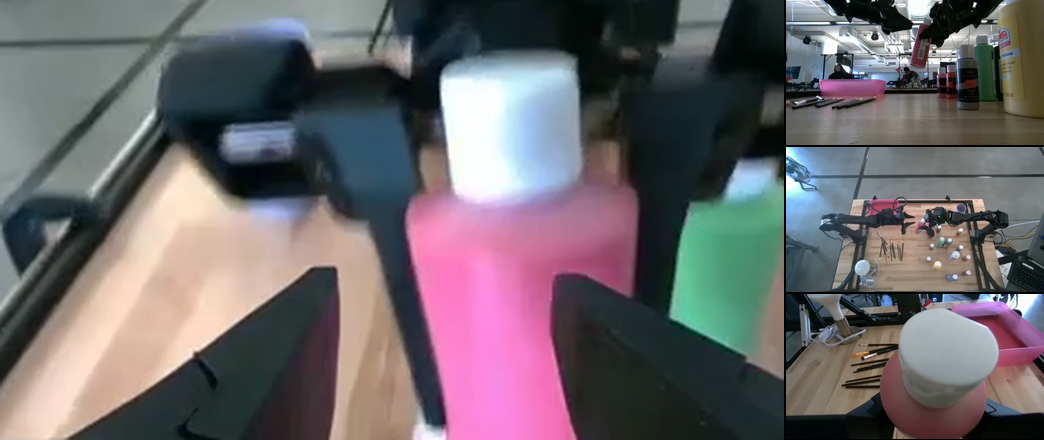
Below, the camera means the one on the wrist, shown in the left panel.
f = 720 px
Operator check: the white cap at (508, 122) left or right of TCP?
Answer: right
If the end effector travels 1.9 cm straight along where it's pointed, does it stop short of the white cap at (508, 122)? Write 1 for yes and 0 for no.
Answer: 1
